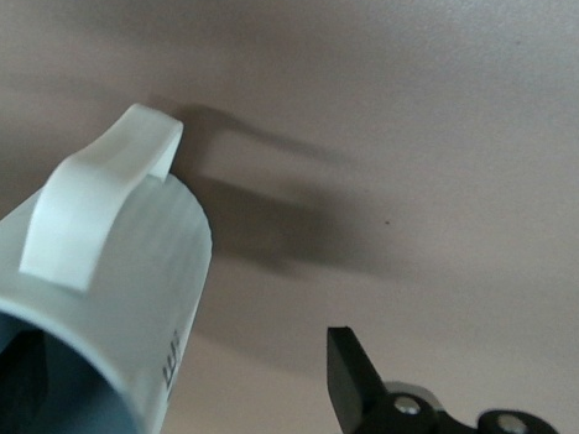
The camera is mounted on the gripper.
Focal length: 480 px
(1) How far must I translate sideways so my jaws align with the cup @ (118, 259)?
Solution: Left: 19 mm
